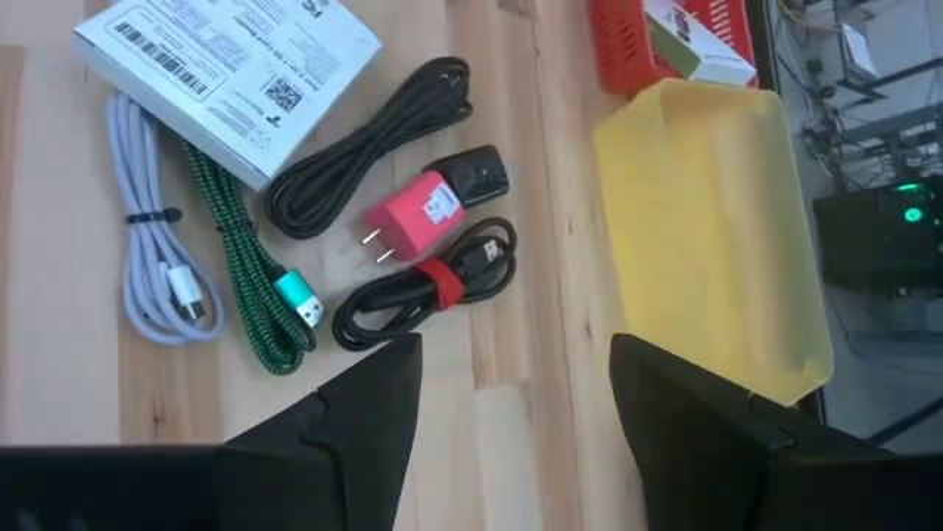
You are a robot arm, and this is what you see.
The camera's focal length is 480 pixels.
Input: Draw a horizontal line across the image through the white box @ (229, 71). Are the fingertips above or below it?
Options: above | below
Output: below
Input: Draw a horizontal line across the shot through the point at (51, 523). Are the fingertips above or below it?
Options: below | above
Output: above
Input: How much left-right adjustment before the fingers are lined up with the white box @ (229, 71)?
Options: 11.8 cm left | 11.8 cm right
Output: 11.8 cm left
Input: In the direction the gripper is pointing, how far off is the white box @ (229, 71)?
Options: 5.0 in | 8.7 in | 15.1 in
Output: 5.0 in
